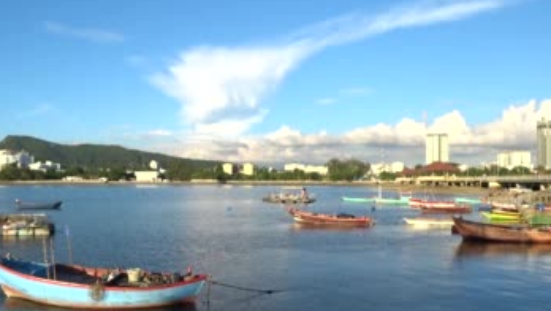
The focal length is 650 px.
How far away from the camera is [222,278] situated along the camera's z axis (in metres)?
31.7

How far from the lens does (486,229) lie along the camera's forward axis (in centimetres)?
4915

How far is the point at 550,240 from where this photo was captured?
48040mm

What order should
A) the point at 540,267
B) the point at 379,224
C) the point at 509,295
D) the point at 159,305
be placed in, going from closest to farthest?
the point at 159,305 → the point at 509,295 → the point at 540,267 → the point at 379,224

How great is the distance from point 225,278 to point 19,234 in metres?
27.2

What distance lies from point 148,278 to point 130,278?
26.4 inches

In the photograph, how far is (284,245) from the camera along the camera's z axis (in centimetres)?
4809

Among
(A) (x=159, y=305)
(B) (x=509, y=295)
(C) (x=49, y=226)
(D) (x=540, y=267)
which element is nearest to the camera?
(A) (x=159, y=305)

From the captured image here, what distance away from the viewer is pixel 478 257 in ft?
138

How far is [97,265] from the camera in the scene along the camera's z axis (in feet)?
116

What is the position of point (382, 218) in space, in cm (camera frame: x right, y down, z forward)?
(1256, 753, 7855)

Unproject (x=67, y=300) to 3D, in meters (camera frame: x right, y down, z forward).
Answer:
(-7.63, 5.32, 22.78)

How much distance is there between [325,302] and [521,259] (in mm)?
20042

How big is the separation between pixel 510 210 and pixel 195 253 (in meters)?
41.0

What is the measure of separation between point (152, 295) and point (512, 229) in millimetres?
33893

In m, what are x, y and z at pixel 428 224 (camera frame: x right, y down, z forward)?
(15.12, 6.98, 66.53)

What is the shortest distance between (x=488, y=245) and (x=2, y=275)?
117 feet

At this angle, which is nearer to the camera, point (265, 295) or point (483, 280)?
point (265, 295)

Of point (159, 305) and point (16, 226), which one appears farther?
point (16, 226)

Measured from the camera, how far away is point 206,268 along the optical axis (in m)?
35.0

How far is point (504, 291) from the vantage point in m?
29.9

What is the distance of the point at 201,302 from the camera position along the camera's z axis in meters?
25.3
